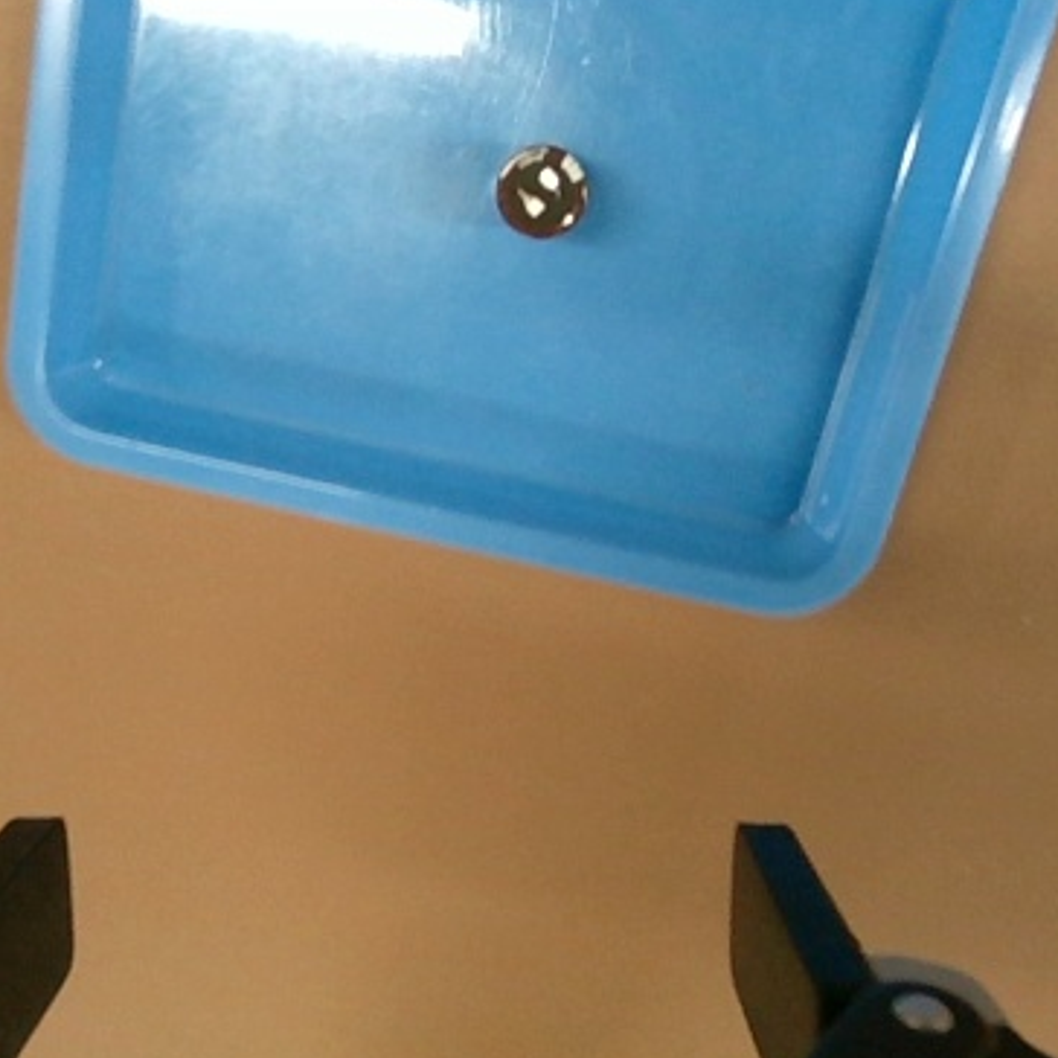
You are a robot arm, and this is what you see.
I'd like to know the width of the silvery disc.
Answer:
Around 3.1 cm.
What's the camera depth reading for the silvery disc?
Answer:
Around 37.2 cm.
